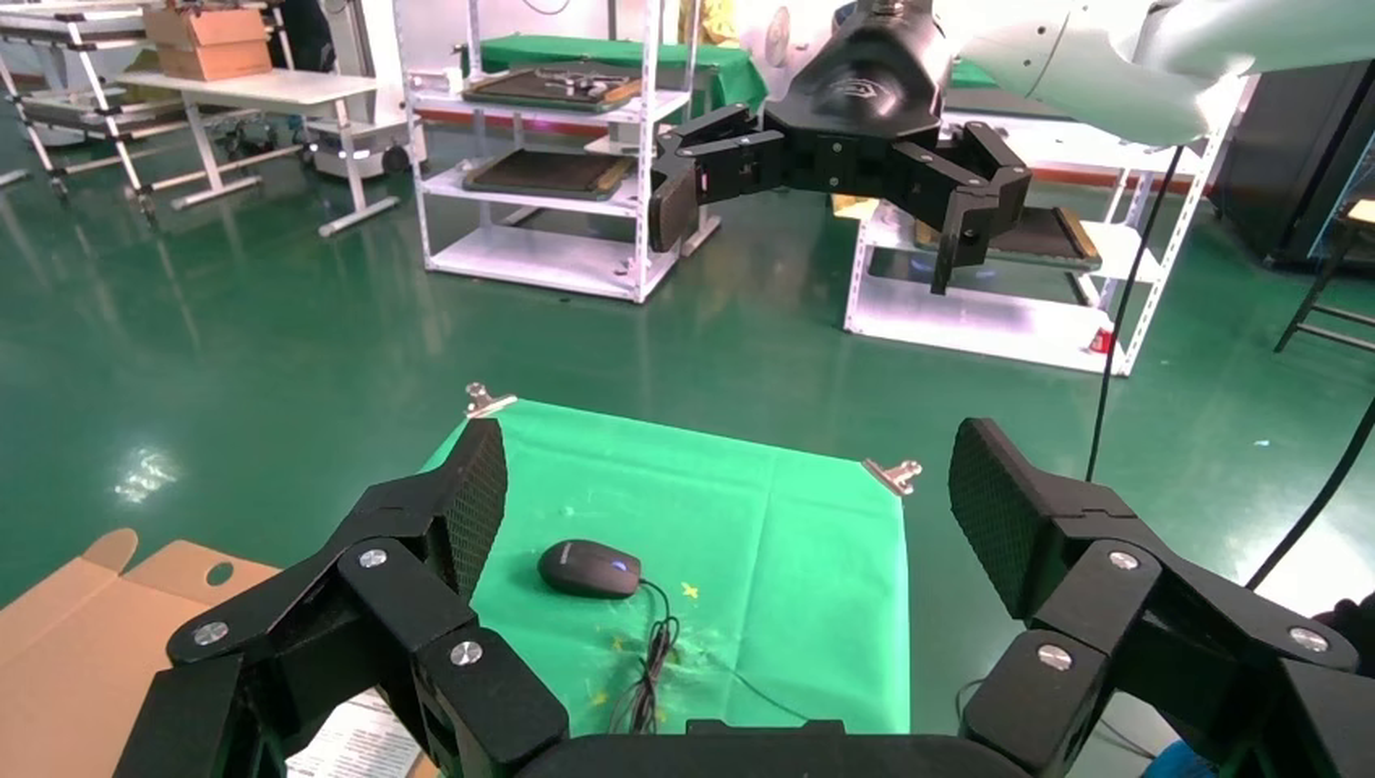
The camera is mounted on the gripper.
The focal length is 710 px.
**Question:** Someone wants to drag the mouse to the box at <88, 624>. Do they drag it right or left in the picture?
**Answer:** Left.

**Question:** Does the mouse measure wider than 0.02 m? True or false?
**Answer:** True.

